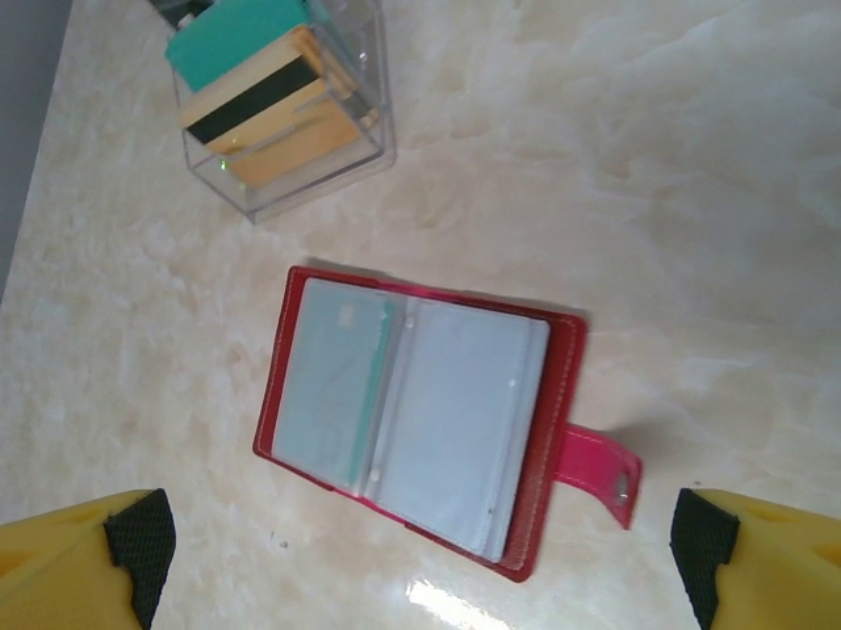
the teal credit card located at [343, 347] measured length (inches): 3.7
camera range to the teal credit card located at [343, 347] (inches): 9.8
